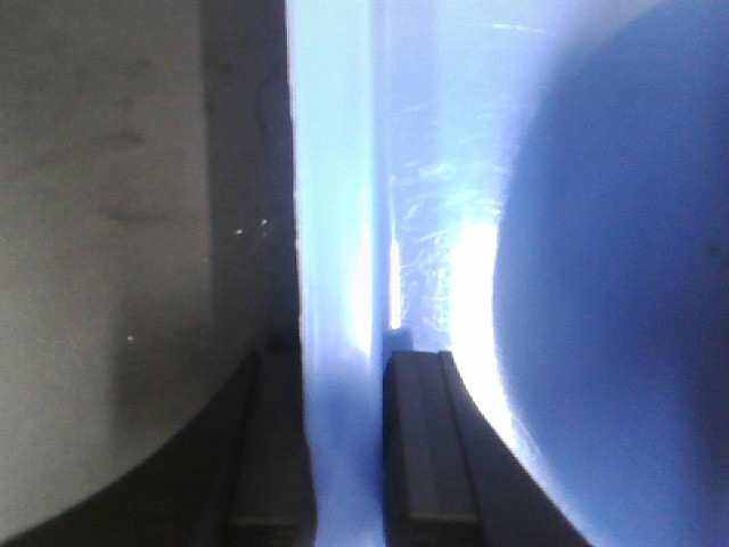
**Which object has the greater depth, the surface at (598, 401) or the surface at (218, 35)?**
The surface at (598, 401).

**what's the real distance the surface at (568, 285) to the surface at (218, 35)**
9.7 centimetres.

**Could you tell me how far apart the surface at (395, 462) and the surface at (396, 104) really are?**
7.8 centimetres.

**How much distance separates the camera from the surface at (396, 104)?**
12.7 centimetres.

**Tell me: the surface at (344, 422) or the surface at (568, 285), which is nearer the camera?**
The surface at (344, 422).

**From the camera, how far is the surface at (194, 441)?**
7.8 centimetres.

**Camera distance of the surface at (395, 462)?**
8.4 centimetres.

**Measure the surface at (598, 401) to the surface at (194, 441), straight line.**
10.2 centimetres.

